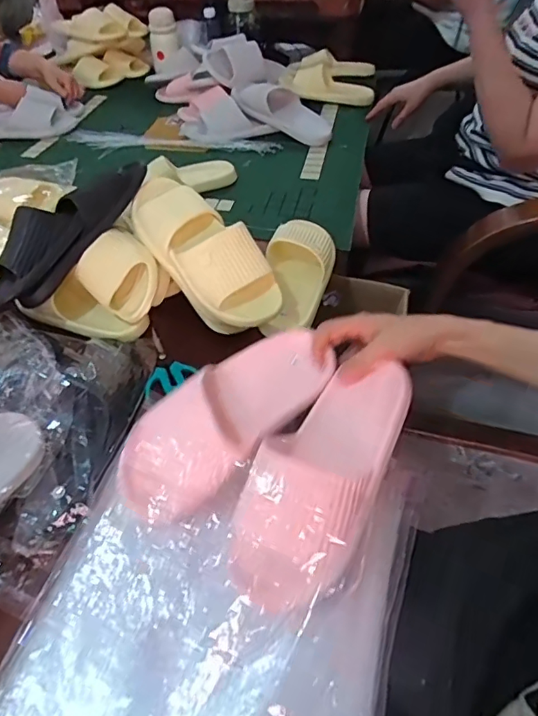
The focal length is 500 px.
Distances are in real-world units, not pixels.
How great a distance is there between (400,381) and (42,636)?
41.0 cm

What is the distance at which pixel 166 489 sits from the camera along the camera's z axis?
50.5 cm

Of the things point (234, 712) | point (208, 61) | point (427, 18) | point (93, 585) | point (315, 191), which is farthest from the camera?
point (427, 18)

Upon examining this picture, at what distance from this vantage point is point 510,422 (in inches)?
48.99

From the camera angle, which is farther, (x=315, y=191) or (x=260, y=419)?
(x=315, y=191)

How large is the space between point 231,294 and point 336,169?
0.576m

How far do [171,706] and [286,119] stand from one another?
1139mm

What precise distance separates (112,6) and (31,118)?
65.1cm

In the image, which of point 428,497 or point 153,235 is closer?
point 153,235

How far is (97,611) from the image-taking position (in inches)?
19.10

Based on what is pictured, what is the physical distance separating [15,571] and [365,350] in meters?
0.427

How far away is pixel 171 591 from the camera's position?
0.489 metres

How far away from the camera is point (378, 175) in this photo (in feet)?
3.600

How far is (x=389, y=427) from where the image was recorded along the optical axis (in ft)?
1.576

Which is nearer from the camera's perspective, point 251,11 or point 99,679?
point 99,679

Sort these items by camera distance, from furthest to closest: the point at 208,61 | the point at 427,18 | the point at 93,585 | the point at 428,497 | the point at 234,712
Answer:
the point at 427,18 > the point at 208,61 > the point at 428,497 > the point at 93,585 > the point at 234,712

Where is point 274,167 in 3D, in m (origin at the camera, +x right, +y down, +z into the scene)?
(0.011, -0.427, 1.075)

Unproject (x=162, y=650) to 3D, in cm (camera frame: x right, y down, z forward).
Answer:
(-9.6, 26.1, 47.1)

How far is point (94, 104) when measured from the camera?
1.411 meters

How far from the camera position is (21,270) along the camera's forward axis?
25.63 inches

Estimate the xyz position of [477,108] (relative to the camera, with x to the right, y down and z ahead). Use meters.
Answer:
(0.400, -0.482, 0.928)

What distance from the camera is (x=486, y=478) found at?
1200mm

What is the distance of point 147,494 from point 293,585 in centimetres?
16.5
